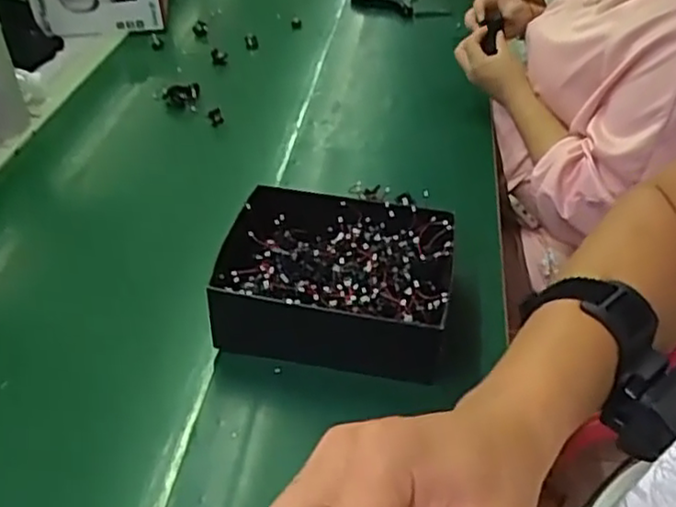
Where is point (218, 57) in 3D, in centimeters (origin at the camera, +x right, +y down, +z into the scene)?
(-23.8, -39.1, 137.3)

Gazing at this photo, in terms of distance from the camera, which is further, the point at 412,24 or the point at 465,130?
the point at 412,24

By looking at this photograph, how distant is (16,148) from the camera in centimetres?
114.2

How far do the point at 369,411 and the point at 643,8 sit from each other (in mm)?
658

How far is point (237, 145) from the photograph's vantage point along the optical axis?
119.1 centimetres

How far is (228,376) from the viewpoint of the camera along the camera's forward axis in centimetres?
70.7

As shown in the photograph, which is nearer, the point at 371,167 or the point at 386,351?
the point at 386,351

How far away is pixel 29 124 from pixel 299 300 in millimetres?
714

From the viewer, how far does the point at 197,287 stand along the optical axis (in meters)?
1.222

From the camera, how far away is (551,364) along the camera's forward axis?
12.42 inches

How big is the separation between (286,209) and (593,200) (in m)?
0.406

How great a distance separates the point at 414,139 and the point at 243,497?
2.109 feet

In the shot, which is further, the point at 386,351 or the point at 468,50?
the point at 468,50

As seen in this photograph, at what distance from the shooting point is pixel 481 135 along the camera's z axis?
1103mm

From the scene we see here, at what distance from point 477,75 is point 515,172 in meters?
0.162

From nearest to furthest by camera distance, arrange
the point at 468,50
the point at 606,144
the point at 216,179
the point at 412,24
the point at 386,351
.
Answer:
the point at 386,351 < the point at 606,144 < the point at 468,50 < the point at 216,179 < the point at 412,24

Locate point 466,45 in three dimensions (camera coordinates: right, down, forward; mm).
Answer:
(195, -317, 1030)

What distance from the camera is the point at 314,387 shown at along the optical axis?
2.222ft

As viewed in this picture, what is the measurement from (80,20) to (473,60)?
96.1cm

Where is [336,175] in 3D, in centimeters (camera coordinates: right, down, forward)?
(-0.2, -11.9, 104.4)

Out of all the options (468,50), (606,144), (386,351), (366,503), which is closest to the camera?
(366,503)

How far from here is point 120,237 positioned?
1139 millimetres

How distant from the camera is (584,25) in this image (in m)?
0.968
